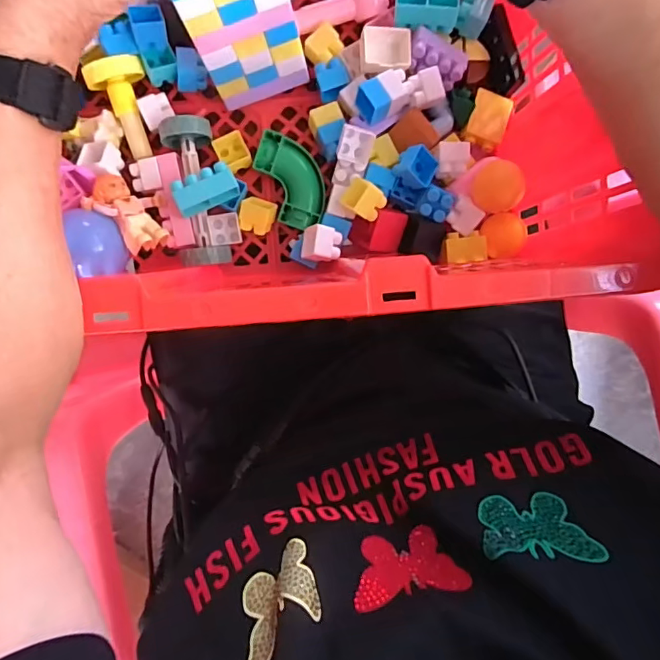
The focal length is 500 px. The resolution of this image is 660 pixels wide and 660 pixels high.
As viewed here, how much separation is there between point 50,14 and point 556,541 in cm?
33.6

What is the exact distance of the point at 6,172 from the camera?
8.67 inches

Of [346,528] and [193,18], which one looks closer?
[346,528]

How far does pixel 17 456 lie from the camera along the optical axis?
0.235 metres

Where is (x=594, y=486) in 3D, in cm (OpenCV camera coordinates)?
(13.4, 7.9, 25.3)

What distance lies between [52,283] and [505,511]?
0.247 metres

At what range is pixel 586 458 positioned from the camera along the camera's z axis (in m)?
0.268

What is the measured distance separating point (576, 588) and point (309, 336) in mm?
322

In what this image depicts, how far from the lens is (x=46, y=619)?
0.194 meters

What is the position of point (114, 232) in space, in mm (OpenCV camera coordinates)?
(-162, -73, 378)

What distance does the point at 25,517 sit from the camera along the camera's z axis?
0.219 metres

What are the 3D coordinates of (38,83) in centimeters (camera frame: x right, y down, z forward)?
(-13.0, -11.0, 22.3)

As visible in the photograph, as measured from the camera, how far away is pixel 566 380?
475mm

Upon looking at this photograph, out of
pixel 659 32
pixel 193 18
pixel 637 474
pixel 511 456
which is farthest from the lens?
pixel 193 18

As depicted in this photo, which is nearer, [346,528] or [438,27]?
[346,528]

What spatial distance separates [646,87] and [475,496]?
21.2cm

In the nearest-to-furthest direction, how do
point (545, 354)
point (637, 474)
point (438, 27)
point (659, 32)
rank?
point (659, 32)
point (637, 474)
point (438, 27)
point (545, 354)

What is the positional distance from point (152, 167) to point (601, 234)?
1.069 feet

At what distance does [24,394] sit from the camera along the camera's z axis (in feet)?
0.754

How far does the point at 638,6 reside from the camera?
21.2 centimetres

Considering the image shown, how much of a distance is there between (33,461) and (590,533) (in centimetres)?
27.0

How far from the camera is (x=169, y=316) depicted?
264mm

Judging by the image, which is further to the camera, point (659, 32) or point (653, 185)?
point (653, 185)
